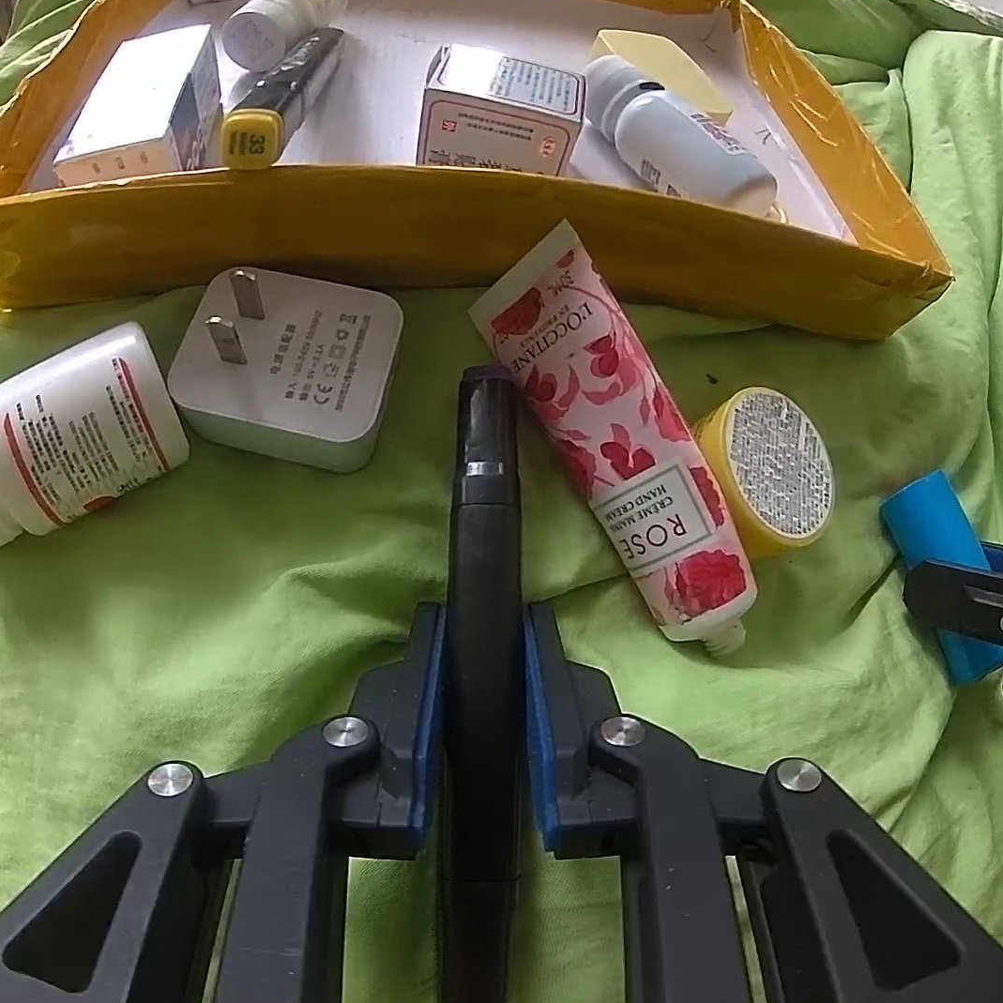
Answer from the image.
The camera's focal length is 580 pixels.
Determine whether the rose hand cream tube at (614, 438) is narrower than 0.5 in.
No.
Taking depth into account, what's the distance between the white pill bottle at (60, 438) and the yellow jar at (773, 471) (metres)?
The distance is about 0.151 m.
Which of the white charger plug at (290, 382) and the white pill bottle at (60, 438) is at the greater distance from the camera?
Farther: the white charger plug
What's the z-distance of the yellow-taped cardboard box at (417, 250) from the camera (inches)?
Maybe 5.1 in.
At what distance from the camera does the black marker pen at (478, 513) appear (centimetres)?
Maybe 11.5 cm.
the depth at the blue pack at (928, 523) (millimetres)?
Somewhere near 134 mm.
